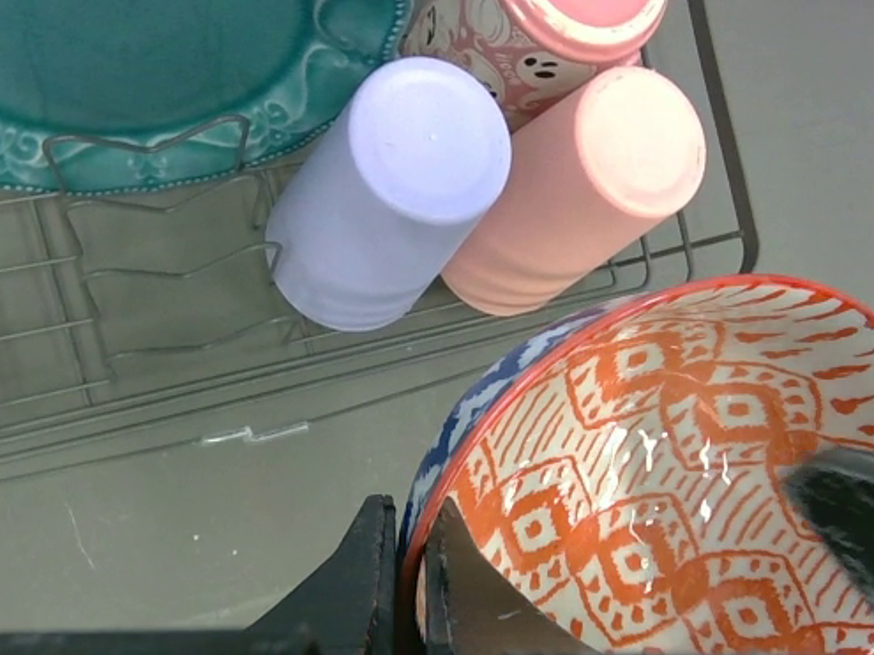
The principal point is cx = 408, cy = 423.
<question>With the camera at the origin and axes x right, y up, z backward, what are the coordinates of the cup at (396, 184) in millimeters?</question>
<answer>(-4, 81, -233)</answer>
